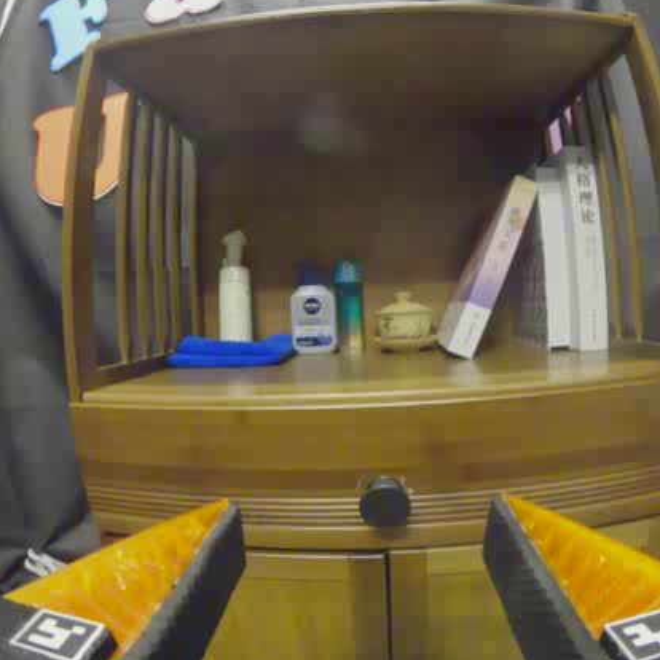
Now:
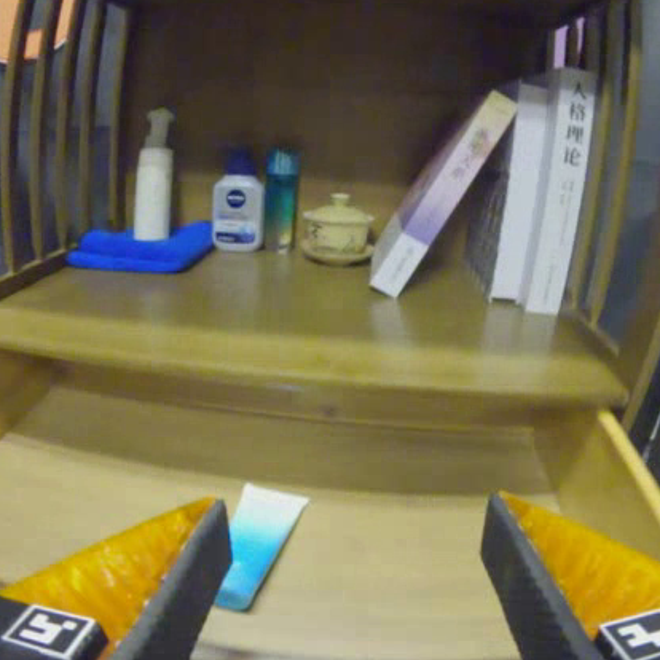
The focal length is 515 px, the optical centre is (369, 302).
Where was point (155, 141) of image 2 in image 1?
[232, 260]
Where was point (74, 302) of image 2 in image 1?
[190, 383]
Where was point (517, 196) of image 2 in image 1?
[552, 258]
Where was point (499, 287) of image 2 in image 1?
[554, 338]
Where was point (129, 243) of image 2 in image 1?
[223, 344]
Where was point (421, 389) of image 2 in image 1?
[524, 395]
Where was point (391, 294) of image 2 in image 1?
[466, 355]
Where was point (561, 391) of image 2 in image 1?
[633, 380]
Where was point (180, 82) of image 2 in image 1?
[246, 211]
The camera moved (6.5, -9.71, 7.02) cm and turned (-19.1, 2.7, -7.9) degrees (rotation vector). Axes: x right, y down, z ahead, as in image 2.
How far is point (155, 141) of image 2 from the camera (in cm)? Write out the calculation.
In image 1: (232, 260)
Lens distortion: too large to triangulate
Estimated depth: about 57.9 cm
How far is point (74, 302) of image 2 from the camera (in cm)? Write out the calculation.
In image 1: (190, 383)
Lens distortion: too large to triangulate
Estimated depth: about 41.6 cm
